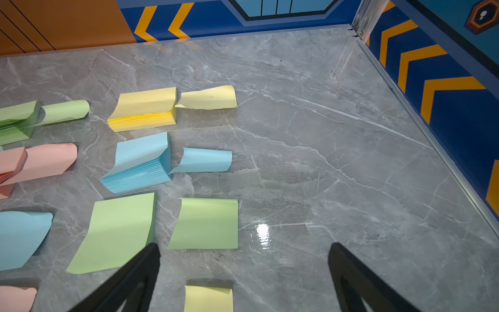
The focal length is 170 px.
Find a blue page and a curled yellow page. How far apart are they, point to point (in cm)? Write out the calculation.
Blue page: pixel (200, 160), depth ≈ 25.9 cm
Curled yellow page: pixel (217, 98), depth ≈ 32.3 cm
Gap across the image ≈ 10.6 cm
Depth gap = 32.3 − 25.9 = 6.4 cm
Total distance = √(gap across the image² + depth gap²) = √(10.6² + 6.4²) = 12.4 cm
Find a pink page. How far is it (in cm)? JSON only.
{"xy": [51, 158], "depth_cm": 26.4}
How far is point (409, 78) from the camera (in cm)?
37.4
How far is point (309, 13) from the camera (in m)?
0.445
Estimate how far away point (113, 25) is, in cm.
41.3
